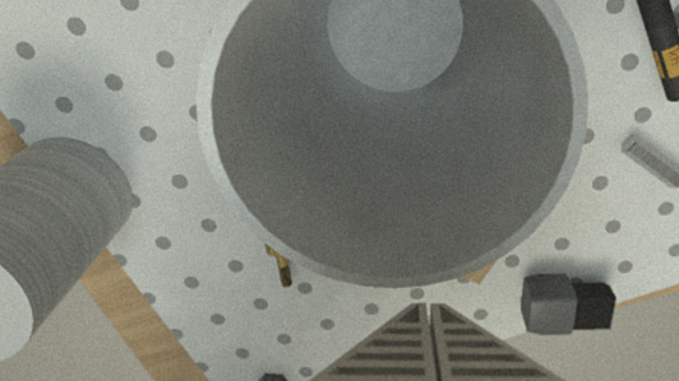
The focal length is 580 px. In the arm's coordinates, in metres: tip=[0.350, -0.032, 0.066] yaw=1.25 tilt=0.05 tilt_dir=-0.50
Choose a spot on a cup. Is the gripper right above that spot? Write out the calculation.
Cup: pixel (392, 103)
Where the gripper would land: (414, 142)
Gap right in the image ≈ -0.009 m
Gap up in the image ≈ 0.022 m
Image right, in the arm's axes = (cos(yaw), sin(yaw)) = (cos(1.25), sin(1.25)) = (0.315, 0.949)
Image up, in the arm's axes = (-sin(yaw), cos(yaw)) = (-0.949, 0.315)
Move = gap right * image right + gap up * image up = -0.009 * (0.315, 0.949) + 0.022 * (-0.949, 0.315) = (-0.024, -0.002) m
New position = tip + move = (0.350, -0.032) + (-0.024, -0.002) = (0.326, -0.034) m
Distance to move = sqrt((-0.024)^2 + (-0.002)^2) = 0.024 m
Lined up (within 0.02 m)? 0.024 >= 0.02, so no
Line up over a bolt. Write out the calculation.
Bolt: pixel (282, 266)
Where the gripper would land: (414, 142)
Gap right in the image ≈ -0.057 m
Gap up in the image ≈ -0.057 m
Image right, in the arm's axes = (cos(yaw), sin(yaw)) = (cos(1.25), sin(1.25)) = (0.315, 0.949)
Image up, in the arm's axes = (-sin(yaw), cos(yaw)) = (-0.949, 0.315)
Move = gap right * image right + gap up * image up = -0.057 * (0.315, 0.949) + (-0.057) * (-0.949, 0.315) = (0.036, -0.072) m
New position = tip + move = (0.350, -0.032) + (0.036, -0.072) = (0.386, -0.104) m
Distance to move = sqrt(0.036^2 + (-0.072)^2) = 0.080 m
Already lined up (within 0.02 m)? 0.080 >= 0.02, so no
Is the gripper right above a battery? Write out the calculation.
Battery: pixel (665, 42)
Where the gripper would land: (414, 142)
Gap right in the image ≈ 0.090 m
Gap up in the image ≈ 0.047 m
Image right, in the arm's axes = (cos(yaw), sin(yaw)) = (cos(1.25), sin(1.25)) = (0.315, 0.949)
Image up, in the arm's axes = (-sin(yaw), cos(yaw)) = (-0.949, 0.315)
Move = gap right * image right + gap up * image up = 0.090 * (0.315, 0.949) + 0.047 * (-0.949, 0.315) = (-0.016, 0.100) m
New position = tip + move = (0.350, -0.032) + (-0.016, 0.100) = (0.334, 0.068) m
Distance to move = sqrt((-0.016)^2 + 0.100^2) = 0.101 m
Lined up (within 0.02 m)? 0.101 >= 0.02, so no
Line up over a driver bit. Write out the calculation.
Driver bit: pixel (654, 161)
Where the gripper would land: (414, 142)
Gap right in the image ≈ 0.098 m
Gap up in the image ≈ -0.002 m
Image right, in the arm's axes = (cos(yaw), sin(yaw)) = (cos(1.25), sin(1.25)) = (0.315, 0.949)
Image up, in the arm's axes = (-sin(yaw), cos(yaw)) = (-0.949, 0.315)
Move = gap right * image right + gap up * image up = 0.098 * (0.315, 0.949) + (-0.002) * (-0.949, 0.315) = (0.033, 0.092) m
New position = tip + move = (0.350, -0.032) + (0.033, 0.092) = (0.383, 0.060) m
Distance to move = sqrt(0.033^2 + 0.092^2) = 0.098 m
Already lined up (within 0.02 m)? 0.098 >= 0.02, so no
